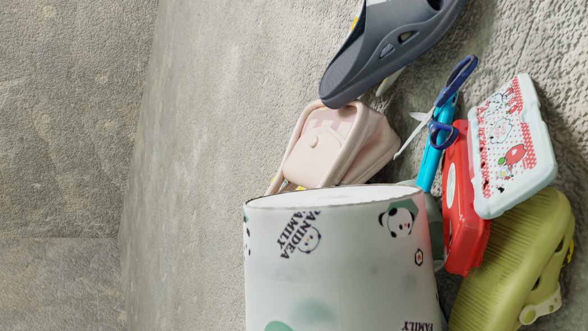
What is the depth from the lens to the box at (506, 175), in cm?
52.6
